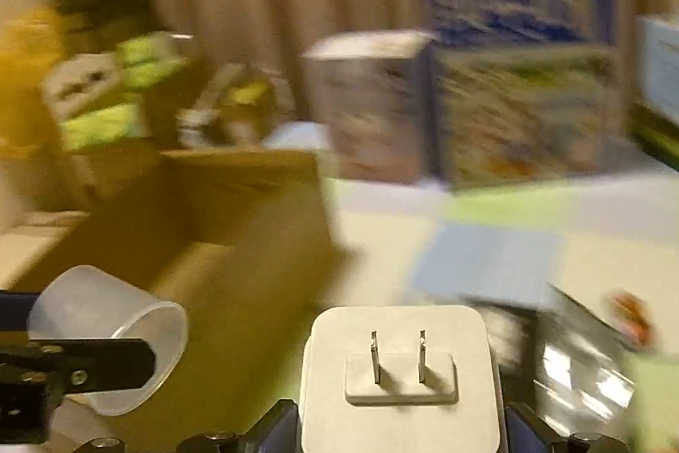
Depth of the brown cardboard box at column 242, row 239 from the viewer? 37.6 cm
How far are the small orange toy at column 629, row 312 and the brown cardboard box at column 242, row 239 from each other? 32.8 cm
